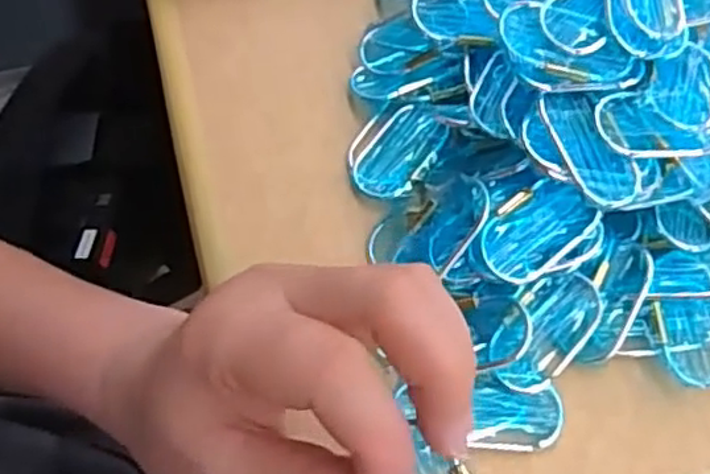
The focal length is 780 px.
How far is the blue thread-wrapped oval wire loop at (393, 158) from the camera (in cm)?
37.8
